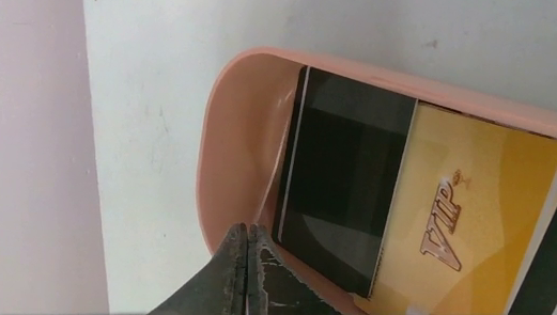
Need depth of the pink tray located at [226, 152] from the camera.
Depth: 19.9 cm.
I want the depth gap: how far behind the credit cards located at [439, 210] is the black card located at [338, 189]?
I'd say 2.6 cm.
How much greater is the camera distance to the spot at pixel [52, 13] than to the spot at pixel [444, 174]?
28.4 cm.
Is the spot at pixel [144, 68] nearer the camera than the spot at pixel [282, 5], or is it the reverse?
The spot at pixel [282, 5] sits closer.
In the actual world, the spot at pixel [52, 13] is how far from the pink tray located at [226, 152]?
Close to 33.9 cm.
Find the distance between the spot at pixel [366, 88] and the camera.
The spot at pixel [366, 88] sits about 17.0 cm away.
In this picture, how far from the camera is the spot at pixel [138, 168]?
The spot at pixel [138, 168] sits about 35.2 cm away.
How far is the spot at pixel [484, 246] from where the picture was taken?
Depth: 14.9 cm.
